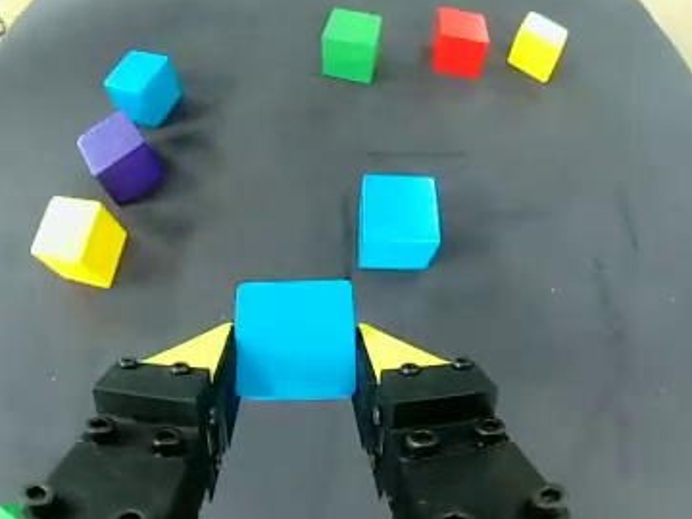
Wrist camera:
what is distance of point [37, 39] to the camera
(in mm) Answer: About 237 mm
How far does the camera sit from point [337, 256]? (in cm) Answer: About 18.1 cm
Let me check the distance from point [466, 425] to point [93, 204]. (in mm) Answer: About 162 mm
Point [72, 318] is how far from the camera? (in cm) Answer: About 16.1 cm
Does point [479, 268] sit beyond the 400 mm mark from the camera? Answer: Nope
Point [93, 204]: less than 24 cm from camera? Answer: Yep
